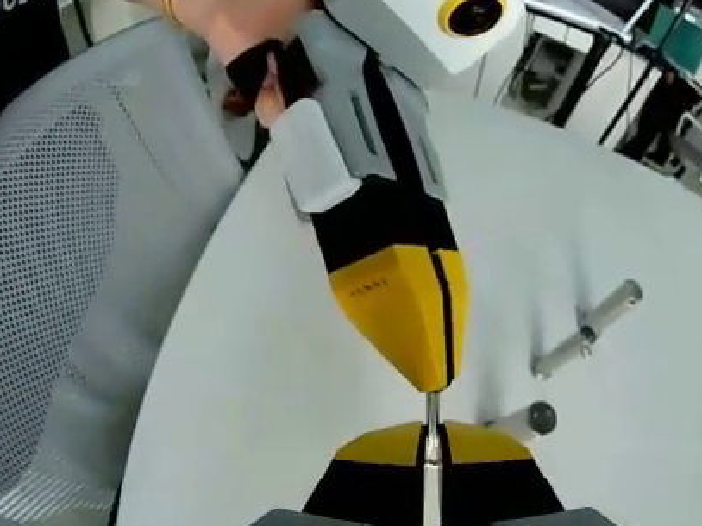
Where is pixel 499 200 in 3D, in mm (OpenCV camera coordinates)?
(149, -64, 344)

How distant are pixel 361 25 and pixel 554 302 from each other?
26.8 centimetres

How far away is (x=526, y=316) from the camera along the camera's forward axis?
266mm

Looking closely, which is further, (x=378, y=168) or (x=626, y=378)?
(x=626, y=378)

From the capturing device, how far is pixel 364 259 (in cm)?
10.1

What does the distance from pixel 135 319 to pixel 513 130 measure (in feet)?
1.61

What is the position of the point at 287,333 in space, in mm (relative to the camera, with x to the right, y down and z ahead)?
(-44, 47, 240)

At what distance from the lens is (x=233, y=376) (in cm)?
21.8

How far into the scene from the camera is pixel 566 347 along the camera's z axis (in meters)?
0.20

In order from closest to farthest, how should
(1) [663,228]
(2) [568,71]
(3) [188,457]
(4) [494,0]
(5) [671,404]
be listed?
(4) [494,0], (3) [188,457], (5) [671,404], (1) [663,228], (2) [568,71]

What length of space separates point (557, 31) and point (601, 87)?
401mm

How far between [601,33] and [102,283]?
710 mm

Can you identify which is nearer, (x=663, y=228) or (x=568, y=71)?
(x=663, y=228)

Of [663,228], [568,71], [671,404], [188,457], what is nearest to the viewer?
[188,457]

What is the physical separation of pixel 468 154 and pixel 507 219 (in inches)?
3.96

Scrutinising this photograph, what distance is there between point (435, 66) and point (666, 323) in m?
0.36

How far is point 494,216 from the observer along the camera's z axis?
32.8 cm

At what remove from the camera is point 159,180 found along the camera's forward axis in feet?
0.88

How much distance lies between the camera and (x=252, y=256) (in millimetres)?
273

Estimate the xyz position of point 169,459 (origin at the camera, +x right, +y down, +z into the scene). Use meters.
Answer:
(-0.116, 0.117, 0.180)

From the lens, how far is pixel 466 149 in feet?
1.28

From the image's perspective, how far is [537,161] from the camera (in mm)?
401

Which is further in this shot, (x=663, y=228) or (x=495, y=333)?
(x=663, y=228)
